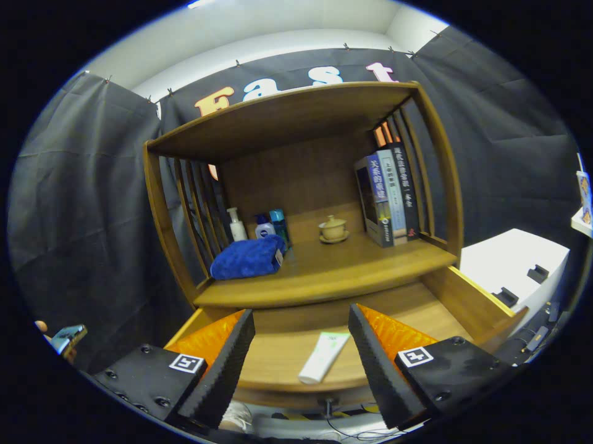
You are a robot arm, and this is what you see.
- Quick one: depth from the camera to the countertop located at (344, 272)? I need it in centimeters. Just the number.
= 37.9
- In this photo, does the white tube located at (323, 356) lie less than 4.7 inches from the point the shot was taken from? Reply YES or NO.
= NO
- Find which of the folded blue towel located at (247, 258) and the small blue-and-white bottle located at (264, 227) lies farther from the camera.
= small blue-and-white bottle
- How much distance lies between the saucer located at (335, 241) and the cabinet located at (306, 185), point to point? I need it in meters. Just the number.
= 0.229
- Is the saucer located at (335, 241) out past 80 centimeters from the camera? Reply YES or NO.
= NO
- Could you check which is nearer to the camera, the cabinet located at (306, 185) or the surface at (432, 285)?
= surface at (432, 285)
